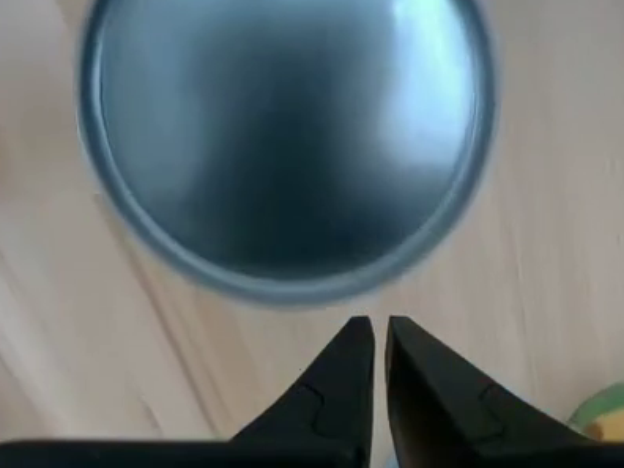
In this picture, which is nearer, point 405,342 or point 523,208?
point 405,342

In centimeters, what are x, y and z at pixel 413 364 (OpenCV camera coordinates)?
(1.6, 2.0, 7.8)

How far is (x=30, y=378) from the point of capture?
0.831ft

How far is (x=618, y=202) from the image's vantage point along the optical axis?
0.648 feet

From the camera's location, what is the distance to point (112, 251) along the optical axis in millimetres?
237

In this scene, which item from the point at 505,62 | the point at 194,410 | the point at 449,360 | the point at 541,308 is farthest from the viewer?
the point at 194,410

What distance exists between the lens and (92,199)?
23.0cm

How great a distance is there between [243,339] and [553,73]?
179mm

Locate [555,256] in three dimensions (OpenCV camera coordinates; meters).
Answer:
(0.099, 0.009, 0.203)

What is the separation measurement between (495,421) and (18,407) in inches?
10.52

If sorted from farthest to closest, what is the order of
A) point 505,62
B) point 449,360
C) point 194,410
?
1. point 194,410
2. point 505,62
3. point 449,360

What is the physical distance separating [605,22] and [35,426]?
31.0 centimetres

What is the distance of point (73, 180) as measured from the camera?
0.23 meters

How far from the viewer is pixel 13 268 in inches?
9.31

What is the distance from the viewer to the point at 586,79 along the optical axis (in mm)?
183

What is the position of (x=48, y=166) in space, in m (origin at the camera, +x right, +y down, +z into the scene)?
(-0.113, -0.029, 0.224)

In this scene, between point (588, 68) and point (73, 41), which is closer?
point (588, 68)

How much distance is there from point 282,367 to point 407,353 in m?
0.19

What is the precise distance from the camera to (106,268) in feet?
0.79

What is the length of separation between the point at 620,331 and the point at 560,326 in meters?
0.03

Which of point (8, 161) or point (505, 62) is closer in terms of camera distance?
point (505, 62)

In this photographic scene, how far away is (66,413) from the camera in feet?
0.85

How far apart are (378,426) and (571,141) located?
14.2 centimetres
